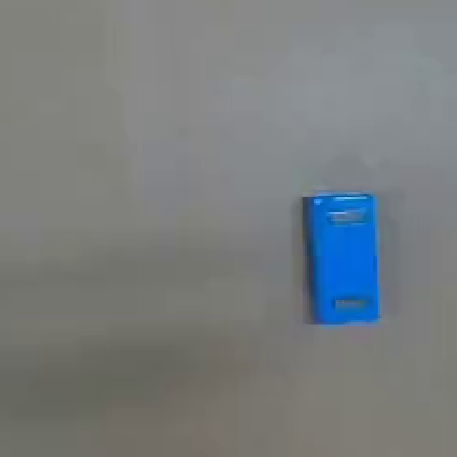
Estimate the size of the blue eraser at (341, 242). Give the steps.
True size ~ 10.8 cm
Opposite edges: (339, 194), (345, 321)
Size in the image = sqrt((345 - 339)**2 + (321 - 194)**2) = 127 px
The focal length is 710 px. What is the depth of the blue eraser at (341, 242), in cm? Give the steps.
Depth = focal length * true size / size in the image = 710 * 10.8 / 127 = 60.4 cm
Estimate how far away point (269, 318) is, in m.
0.62
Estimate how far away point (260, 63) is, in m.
0.60
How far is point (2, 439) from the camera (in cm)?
62.2
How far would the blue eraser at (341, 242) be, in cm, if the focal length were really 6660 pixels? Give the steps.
Depth = focal length * true size / size in the image = 6660 * 10.8 / 127 = 566.4 cm
